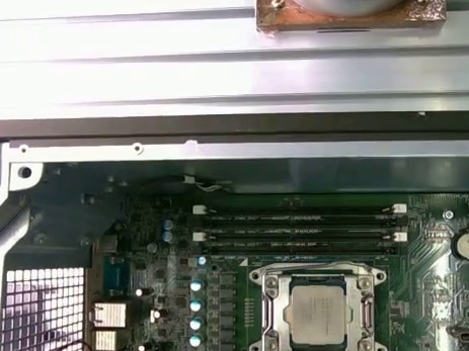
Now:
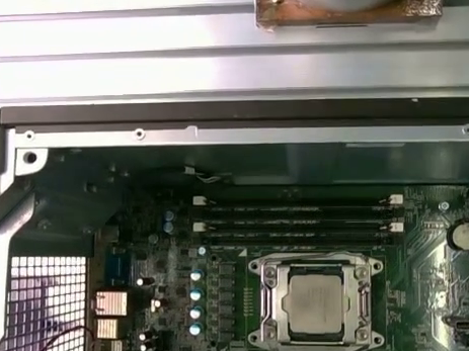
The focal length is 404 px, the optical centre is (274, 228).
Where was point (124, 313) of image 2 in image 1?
[122, 324]
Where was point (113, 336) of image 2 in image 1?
[112, 348]
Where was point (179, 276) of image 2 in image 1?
[179, 286]
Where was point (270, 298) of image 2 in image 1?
[272, 309]
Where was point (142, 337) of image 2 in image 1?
[141, 348]
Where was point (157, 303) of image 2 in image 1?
[156, 314]
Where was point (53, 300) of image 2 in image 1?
[50, 314]
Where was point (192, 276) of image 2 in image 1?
[192, 286]
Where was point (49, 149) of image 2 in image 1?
[44, 163]
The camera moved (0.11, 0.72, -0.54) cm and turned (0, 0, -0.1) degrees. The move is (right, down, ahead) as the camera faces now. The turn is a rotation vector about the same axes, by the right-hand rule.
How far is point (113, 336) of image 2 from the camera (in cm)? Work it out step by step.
Match in image 1: (112, 348)
Lens distortion: small
With the camera's turn undone = (112, 348) rotated by (0, 0, 0.1) degrees = (112, 348)
Shift in y = 348 - 336 = 12 px
Pixels from centre = 348 - 228 = 120 px
Depth = (focal length * move down - pixels from centre * move ahead) / shift = (404 * 0.72 - 120 * (-0.54)) / 12 = (290.88 - (-64.8)) / 12 = 355.68 / 12 = 29.6 cm
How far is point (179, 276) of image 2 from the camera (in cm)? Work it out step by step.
Match in image 1: (179, 286)
Lens distortion: small
With the camera's turn undone = (179, 286) rotated by (0, 0, 0.1) degrees = (179, 286)
Shift in y = 286 - 276 = 10 px
Pixels from centre = 286 - 228 = 58 px
Depth = (focal length * move down - pixels from centre * move ahead) / shift = (404 * 0.72 - 58 * (-0.54)) / 10 = (290.88 - (-31.32)) / 10 = 322.2 / 10 = 32.2 cm
